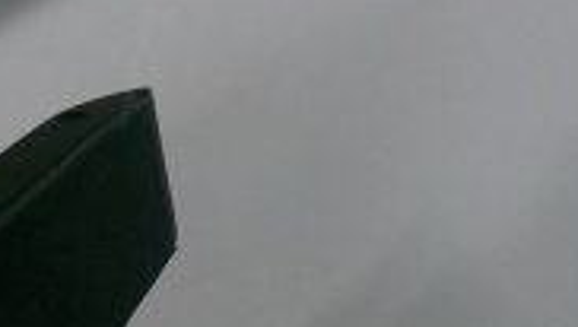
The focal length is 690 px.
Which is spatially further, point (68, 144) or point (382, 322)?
point (382, 322)

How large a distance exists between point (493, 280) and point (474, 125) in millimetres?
38

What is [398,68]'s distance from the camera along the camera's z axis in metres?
0.17

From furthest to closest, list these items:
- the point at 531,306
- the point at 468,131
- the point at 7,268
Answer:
the point at 468,131
the point at 531,306
the point at 7,268

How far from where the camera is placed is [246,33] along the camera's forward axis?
0.18m

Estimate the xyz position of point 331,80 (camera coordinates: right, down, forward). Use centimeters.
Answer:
(1.1, -2.0, 17.1)

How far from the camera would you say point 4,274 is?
2.93 inches

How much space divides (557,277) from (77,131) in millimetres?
97

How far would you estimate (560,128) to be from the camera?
0.15 m

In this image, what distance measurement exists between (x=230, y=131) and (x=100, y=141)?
0.08 m

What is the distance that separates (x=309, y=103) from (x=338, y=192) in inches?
1.00

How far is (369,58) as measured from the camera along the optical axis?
6.78 inches

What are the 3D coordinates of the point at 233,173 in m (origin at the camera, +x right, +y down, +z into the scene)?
(-0.012, 0.002, 0.164)

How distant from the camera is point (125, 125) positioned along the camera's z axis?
9.5cm

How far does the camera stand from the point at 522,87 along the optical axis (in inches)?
6.29

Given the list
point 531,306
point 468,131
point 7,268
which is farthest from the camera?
point 468,131

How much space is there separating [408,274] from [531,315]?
0.088ft

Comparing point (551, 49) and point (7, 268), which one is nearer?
point (7, 268)

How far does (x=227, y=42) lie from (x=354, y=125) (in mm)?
42

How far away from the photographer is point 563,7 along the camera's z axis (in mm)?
169

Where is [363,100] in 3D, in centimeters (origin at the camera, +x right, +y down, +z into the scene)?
(1.8, -1.5, 16.7)

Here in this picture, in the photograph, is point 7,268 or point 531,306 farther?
point 531,306

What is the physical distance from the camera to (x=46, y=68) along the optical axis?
189 millimetres
